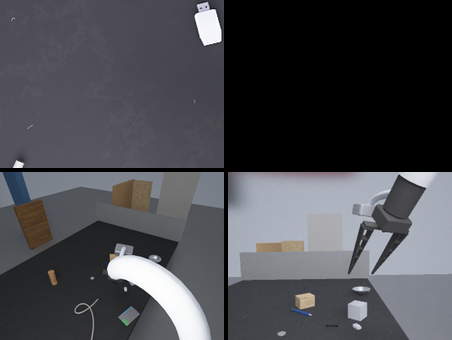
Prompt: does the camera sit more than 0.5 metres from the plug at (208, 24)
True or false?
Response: False

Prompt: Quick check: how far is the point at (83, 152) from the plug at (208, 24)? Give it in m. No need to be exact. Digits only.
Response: 0.12

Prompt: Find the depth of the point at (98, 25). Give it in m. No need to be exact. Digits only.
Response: 0.31

